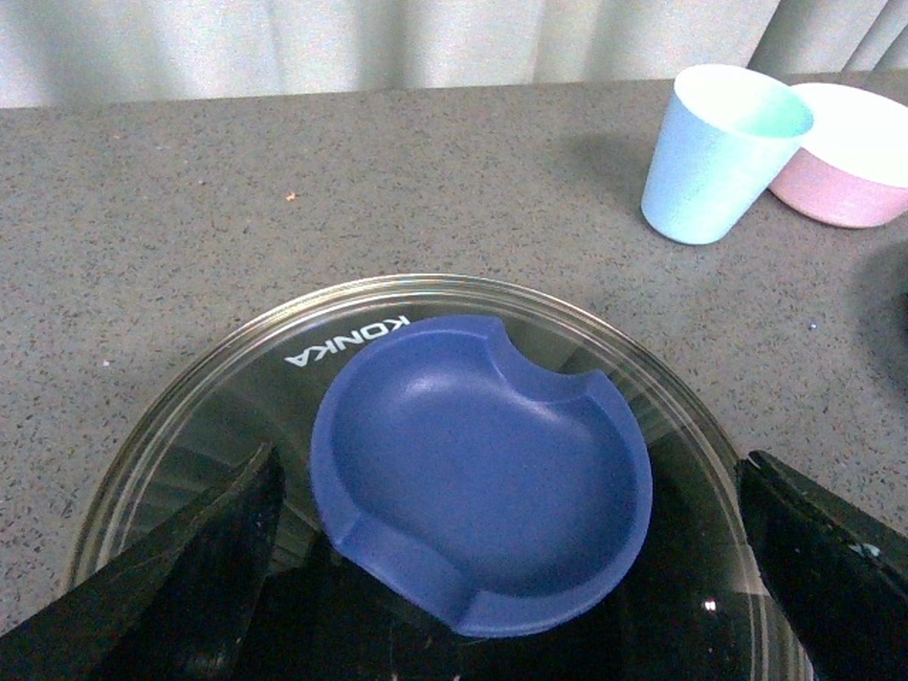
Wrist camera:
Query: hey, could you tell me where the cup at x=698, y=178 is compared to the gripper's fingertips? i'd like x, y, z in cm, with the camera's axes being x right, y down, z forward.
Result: [12.6, -11.5, 20.8]
